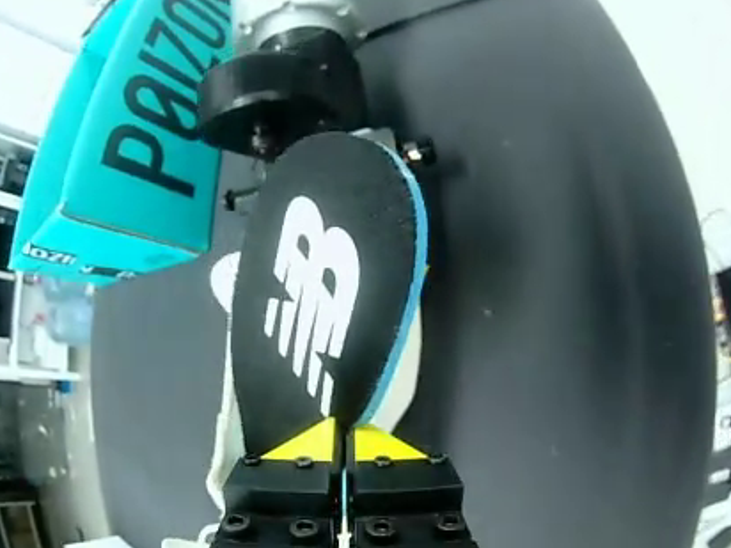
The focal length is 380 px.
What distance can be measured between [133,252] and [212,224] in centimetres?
8.5

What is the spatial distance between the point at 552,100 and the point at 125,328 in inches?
20.39

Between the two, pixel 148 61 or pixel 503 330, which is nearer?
pixel 503 330

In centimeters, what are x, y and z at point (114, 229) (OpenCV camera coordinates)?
(-20.3, -3.7, 25.5)

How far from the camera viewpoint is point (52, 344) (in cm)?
191.2

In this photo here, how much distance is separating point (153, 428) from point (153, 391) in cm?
4.5

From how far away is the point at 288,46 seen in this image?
186 mm

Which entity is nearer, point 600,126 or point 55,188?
point 600,126

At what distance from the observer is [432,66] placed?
0.264 metres

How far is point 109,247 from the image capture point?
29.1 centimetres

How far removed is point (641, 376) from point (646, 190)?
0.363 ft

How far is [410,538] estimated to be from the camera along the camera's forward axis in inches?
2.44

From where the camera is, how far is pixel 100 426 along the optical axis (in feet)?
1.380

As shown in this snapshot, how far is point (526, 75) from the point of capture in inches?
8.93

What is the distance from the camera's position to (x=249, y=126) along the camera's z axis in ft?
0.574

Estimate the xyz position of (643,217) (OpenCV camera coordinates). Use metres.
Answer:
(0.167, -0.034, 0.178)

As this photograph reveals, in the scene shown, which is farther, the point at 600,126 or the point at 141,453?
the point at 141,453

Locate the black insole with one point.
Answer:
(318, 286)
